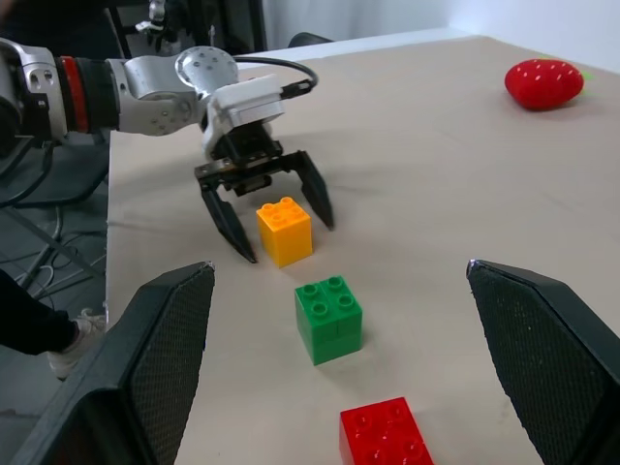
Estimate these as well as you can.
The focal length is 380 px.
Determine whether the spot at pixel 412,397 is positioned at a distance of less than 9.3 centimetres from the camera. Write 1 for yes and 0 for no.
0
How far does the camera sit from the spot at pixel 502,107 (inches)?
19.4 inches, roughly.
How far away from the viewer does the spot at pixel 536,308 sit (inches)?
Depth: 2.9 inches.
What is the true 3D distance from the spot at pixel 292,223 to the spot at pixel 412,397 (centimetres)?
Roughly 13.2 centimetres in a straight line.
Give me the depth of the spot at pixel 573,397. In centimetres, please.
Roughly 6.4 centimetres from the viewpoint.
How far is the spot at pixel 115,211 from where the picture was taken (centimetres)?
Maybe 35.7 centimetres.
